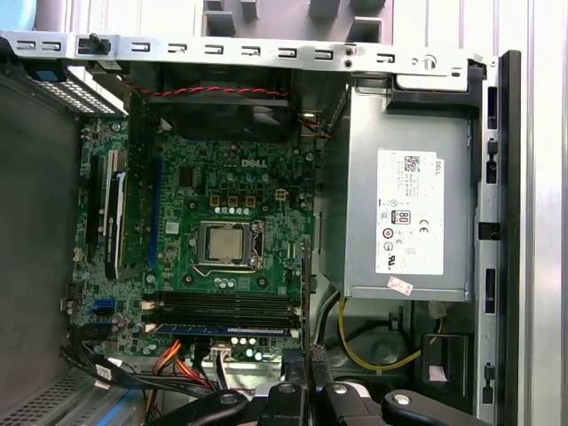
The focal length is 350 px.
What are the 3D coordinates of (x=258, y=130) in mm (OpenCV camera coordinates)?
(-19, -71, 288)

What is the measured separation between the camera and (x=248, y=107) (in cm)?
25.1

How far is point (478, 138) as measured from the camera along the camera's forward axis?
0.216 meters

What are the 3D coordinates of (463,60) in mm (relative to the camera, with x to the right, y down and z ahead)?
(110, -95, 212)

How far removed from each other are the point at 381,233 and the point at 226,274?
18.7 cm

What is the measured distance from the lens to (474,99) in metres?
0.214

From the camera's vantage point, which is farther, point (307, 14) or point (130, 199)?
point (307, 14)

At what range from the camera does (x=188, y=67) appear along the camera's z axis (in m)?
0.217

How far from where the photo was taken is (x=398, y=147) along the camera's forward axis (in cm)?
22.4

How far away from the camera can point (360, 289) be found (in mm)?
218

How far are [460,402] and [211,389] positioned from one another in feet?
0.624

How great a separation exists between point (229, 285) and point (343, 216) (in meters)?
0.162

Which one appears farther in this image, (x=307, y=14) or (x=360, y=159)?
(x=307, y=14)

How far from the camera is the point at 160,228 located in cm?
35.9

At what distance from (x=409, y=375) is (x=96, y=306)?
32.3cm

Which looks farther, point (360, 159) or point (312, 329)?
point (312, 329)

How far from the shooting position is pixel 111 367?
0.275 m
